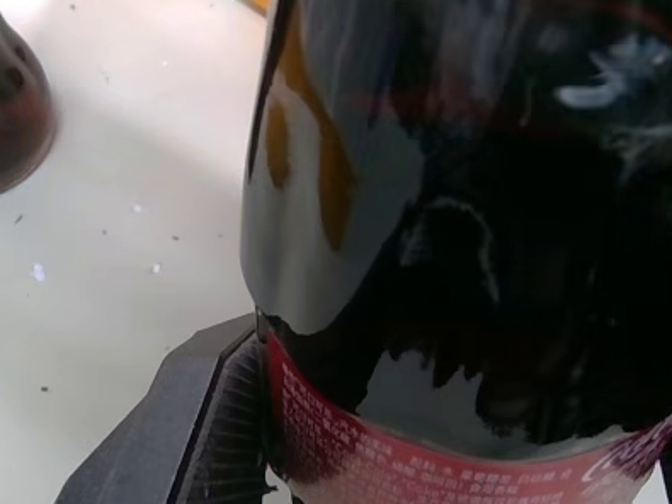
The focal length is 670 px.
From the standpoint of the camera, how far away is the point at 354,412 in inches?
2.51

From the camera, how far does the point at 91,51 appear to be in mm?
220

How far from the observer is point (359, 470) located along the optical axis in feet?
0.222

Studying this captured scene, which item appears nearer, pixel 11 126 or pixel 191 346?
pixel 191 346

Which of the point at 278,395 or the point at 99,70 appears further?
the point at 99,70

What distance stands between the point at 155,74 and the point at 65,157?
0.040 metres

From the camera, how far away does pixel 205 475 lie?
0.216ft

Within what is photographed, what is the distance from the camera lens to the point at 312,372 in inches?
2.61

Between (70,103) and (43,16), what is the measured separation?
0.130 feet

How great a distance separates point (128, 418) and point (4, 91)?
0.459 ft

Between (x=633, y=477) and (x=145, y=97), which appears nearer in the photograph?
(x=633, y=477)

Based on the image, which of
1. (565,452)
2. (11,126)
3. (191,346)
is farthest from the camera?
(11,126)

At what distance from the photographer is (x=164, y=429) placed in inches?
2.70

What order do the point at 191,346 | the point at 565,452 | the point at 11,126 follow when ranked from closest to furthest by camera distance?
1. the point at 565,452
2. the point at 191,346
3. the point at 11,126

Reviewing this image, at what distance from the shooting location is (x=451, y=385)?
0.188ft

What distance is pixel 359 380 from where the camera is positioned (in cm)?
6.2

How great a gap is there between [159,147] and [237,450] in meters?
0.143

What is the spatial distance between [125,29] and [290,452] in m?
0.187

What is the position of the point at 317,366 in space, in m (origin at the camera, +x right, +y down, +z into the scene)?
(-0.002, 0.011, 0.065)

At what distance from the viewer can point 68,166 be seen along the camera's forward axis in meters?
0.197

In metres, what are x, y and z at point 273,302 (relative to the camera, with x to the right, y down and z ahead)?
(-0.006, 0.005, 0.069)

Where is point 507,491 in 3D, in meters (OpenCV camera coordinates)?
(0.016, 0.023, 0.062)

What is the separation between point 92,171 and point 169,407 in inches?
5.55
